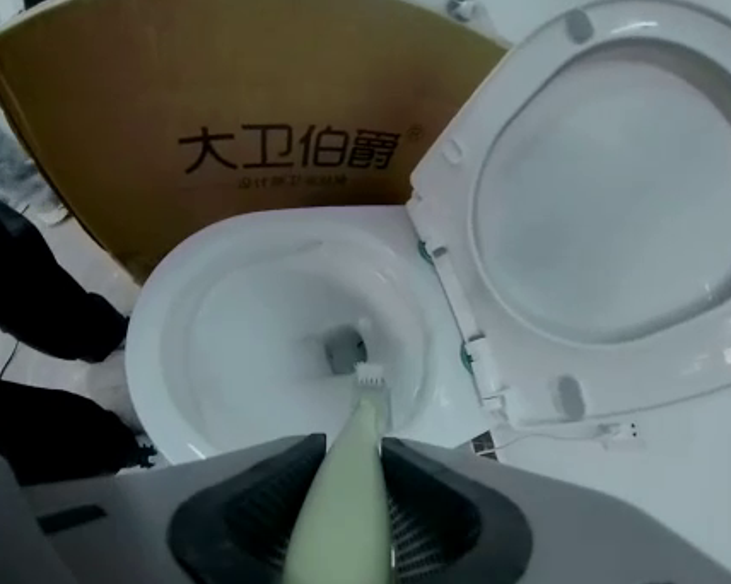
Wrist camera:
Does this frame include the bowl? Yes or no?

Yes

